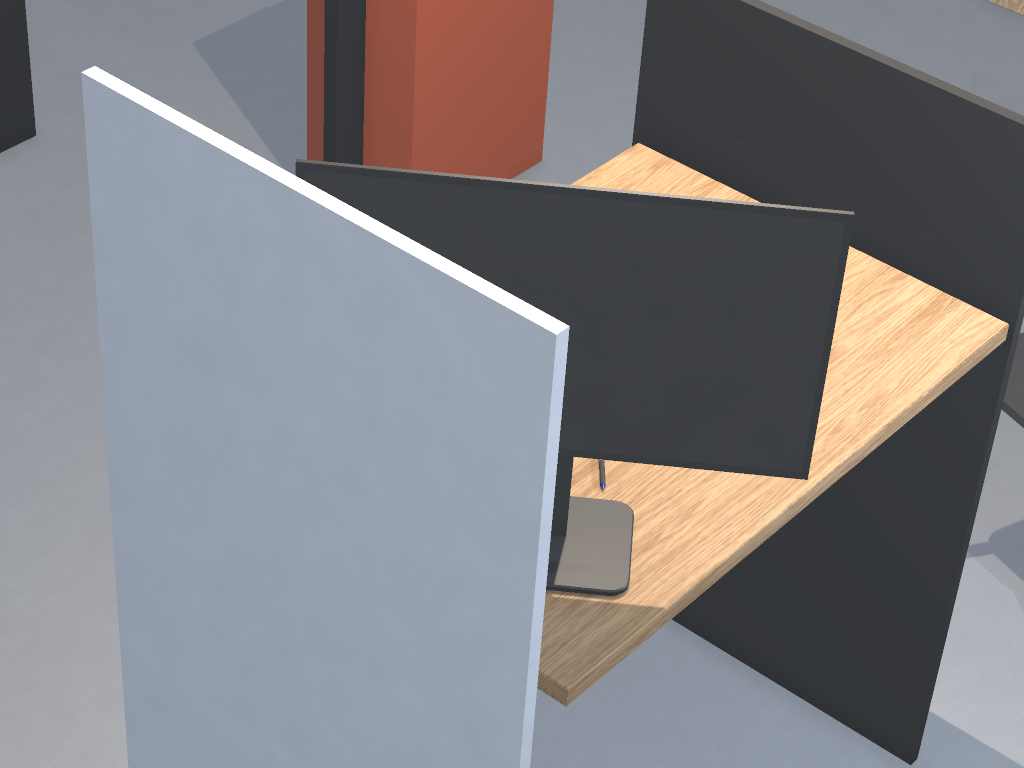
Q1. Give an estimate of the distance between the spot at (x=407, y=146) and the spot at (x=911, y=437). Give it in cm. Say it as you would aloud.
A1. one hundred sixty-five centimetres

Q2. How far from the camera would you say the spot at (x=407, y=146) is? Give it in cm. Say it as you would aloud.
A2. four hundred eighty-three centimetres

Q3. Please determine whether the spot at (x=135, y=32) is closer to the camera than the spot at (x=506, y=641).
A3. no

Q4. How far back from the lens is the spot at (x=432, y=194)? Give it in cm. Say it as you would aloud.
A4. two hundred fifty-six centimetres

Q5. Where along the depth axis is the spot at (x=569, y=180), counting from the camera? Give it in cm. Say it as you would aloud.
A5. five hundred nineteen centimetres

Q6. At what distance from the camera does the spot at (x=911, y=437) appear? Give it in cm. Say it as you would aloud.
A6. three hundred fifty-two centimetres

